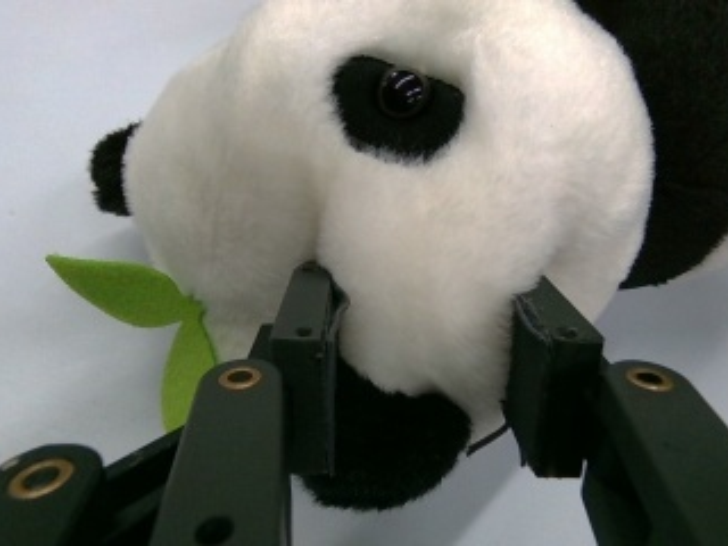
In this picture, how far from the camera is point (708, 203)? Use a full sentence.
In this image, the depth of point (708, 203) is roughly 13cm.
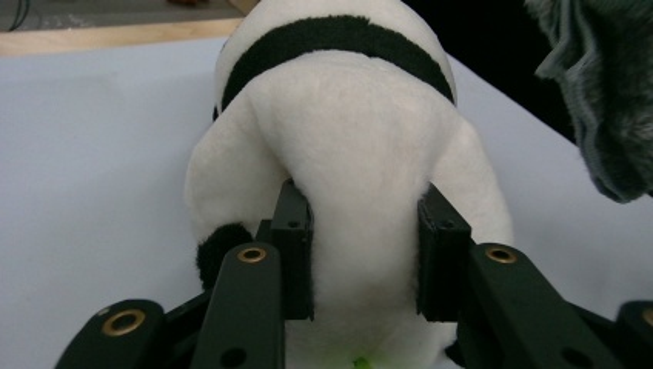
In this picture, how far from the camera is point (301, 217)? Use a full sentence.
In this image, the depth of point (301, 217) is roughly 8cm.
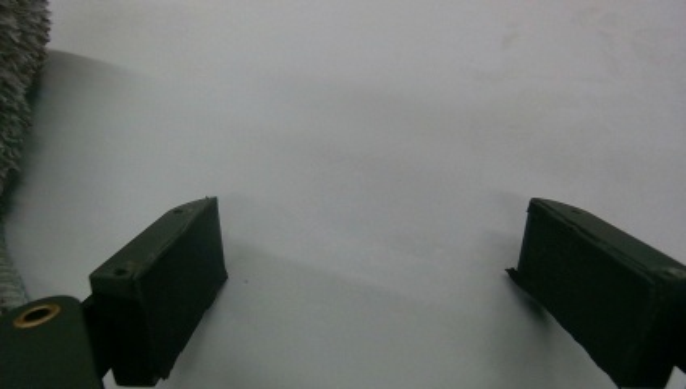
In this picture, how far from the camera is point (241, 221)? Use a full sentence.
In this image, the depth of point (241, 221) is roughly 11cm.
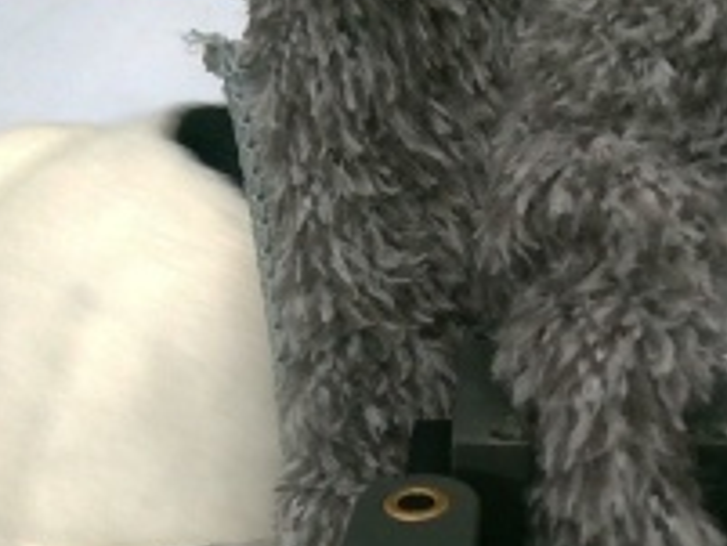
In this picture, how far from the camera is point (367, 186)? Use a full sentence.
In this image, the depth of point (367, 186) is roughly 10cm.
